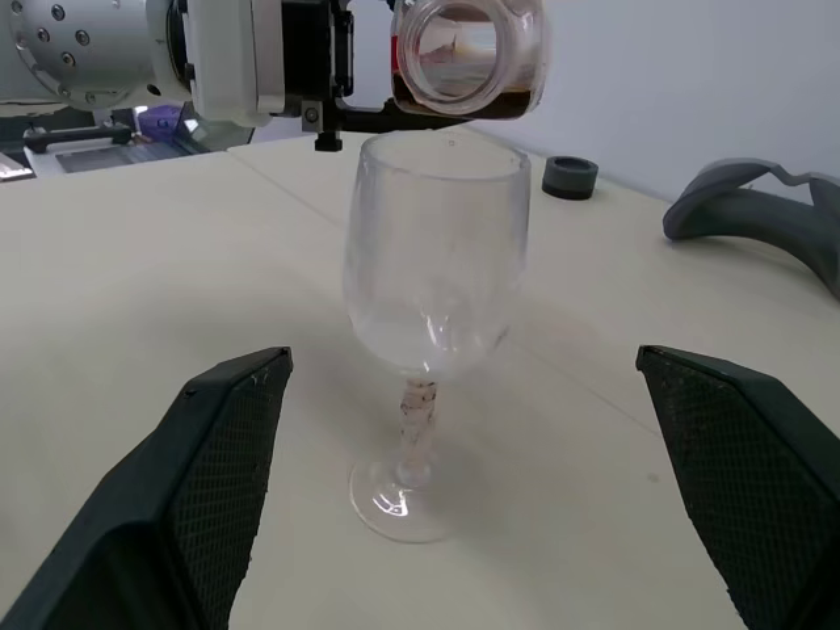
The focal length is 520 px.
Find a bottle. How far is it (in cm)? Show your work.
Position in the image: (494, 68)
Edge pixels: (391, 59), (546, 59)
Apparent size = 546 - 391 = 155 px
Actual size ≈ 5.3 cm
Depth = focal length * actual size / apparent size = 520 * 5.3 / 155 = 17.8 cm
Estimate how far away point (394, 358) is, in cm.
20.0
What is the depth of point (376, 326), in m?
0.197
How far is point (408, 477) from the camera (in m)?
0.268
